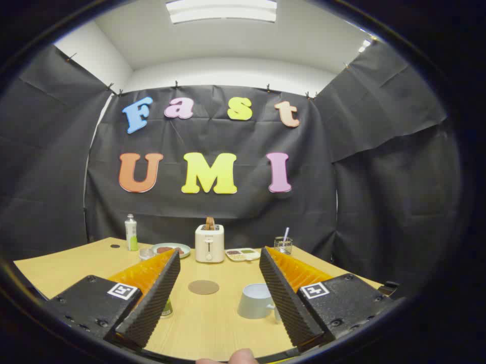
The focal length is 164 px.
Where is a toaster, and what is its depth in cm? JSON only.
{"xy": [209, 243], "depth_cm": 61.3}
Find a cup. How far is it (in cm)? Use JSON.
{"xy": [256, 301], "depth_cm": 22.5}
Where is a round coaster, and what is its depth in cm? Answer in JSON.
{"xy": [203, 287], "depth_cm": 38.9}
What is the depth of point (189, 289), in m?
0.37
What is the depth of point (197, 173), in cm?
97.1
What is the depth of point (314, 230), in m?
0.94
